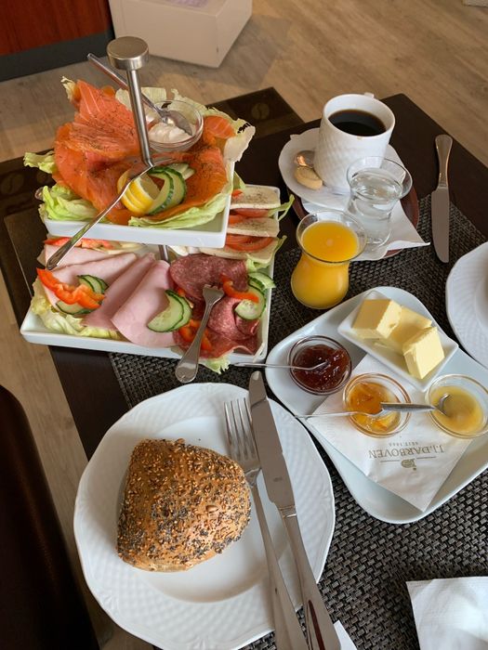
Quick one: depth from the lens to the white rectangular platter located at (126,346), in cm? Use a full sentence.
Seen from the camera, the white rectangular platter located at (126,346) lies at a depth of 75 cm.

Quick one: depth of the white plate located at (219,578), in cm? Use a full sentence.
Seen from the camera, the white plate located at (219,578) lies at a depth of 65 cm.

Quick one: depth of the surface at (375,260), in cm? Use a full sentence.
Seen from the camera, the surface at (375,260) lies at a depth of 83 cm.

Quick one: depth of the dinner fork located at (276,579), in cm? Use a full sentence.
Seen from the camera, the dinner fork located at (276,579) lies at a depth of 63 cm.

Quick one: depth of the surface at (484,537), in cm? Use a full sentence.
Seen from the camera, the surface at (484,537) lies at a depth of 67 cm.

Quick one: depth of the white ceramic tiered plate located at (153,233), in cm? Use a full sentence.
Seen from the camera, the white ceramic tiered plate located at (153,233) lies at a depth of 68 cm.

